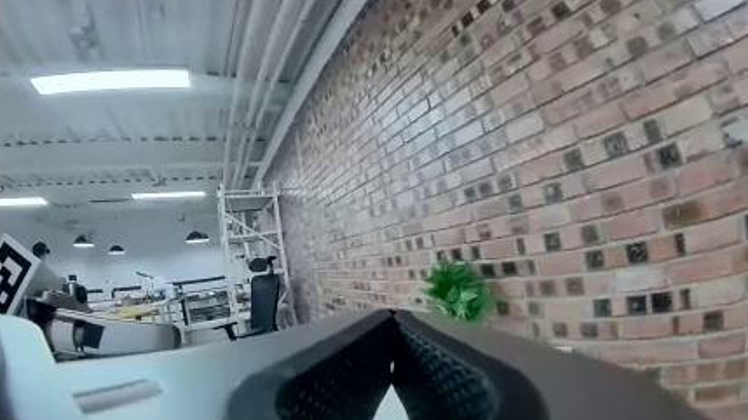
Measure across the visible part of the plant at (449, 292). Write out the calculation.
Physical size ~ 18.1 cm
Edges: (426, 292), (489, 292)
Size in the image = 489 - 426 = 63 px
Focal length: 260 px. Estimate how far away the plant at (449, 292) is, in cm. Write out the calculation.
Distance = focal length * physical size / size in the image = 260 * 18.1 / 63 = 74.7 cm
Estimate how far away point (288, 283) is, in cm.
261.8
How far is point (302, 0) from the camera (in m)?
1.31
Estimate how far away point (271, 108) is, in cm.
252.2
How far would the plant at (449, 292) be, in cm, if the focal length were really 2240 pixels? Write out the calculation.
Distance = focal length * physical size / size in the image = 2240 * 18.1 / 63 = 643.6 cm
